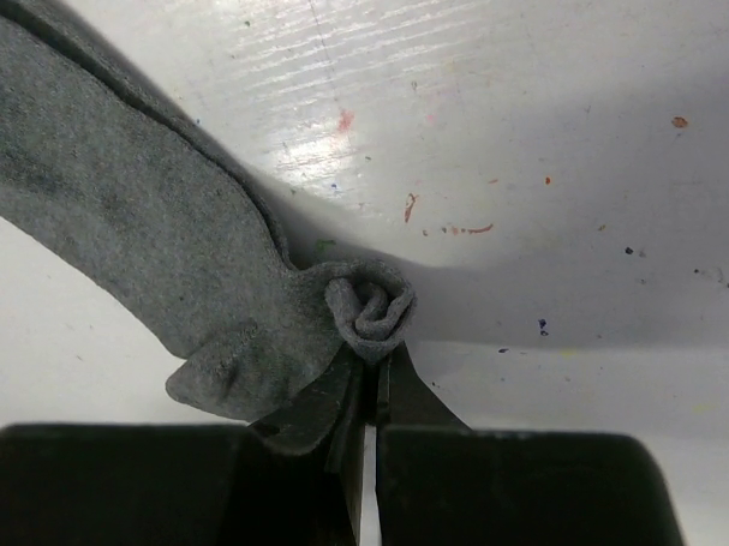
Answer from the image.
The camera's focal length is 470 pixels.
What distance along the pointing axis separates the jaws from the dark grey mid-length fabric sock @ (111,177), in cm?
3.5 centimeters
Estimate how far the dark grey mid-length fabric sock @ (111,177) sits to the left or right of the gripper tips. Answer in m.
0.081 meters left
